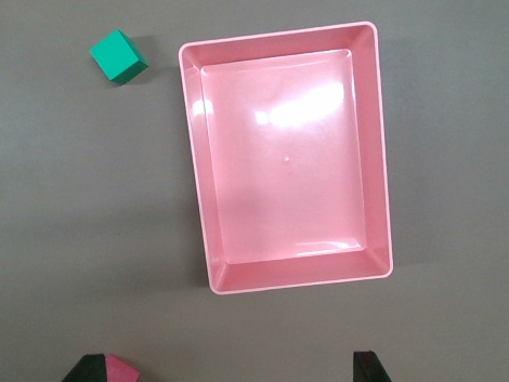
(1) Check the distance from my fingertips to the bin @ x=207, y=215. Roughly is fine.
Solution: About 0.41 metres.
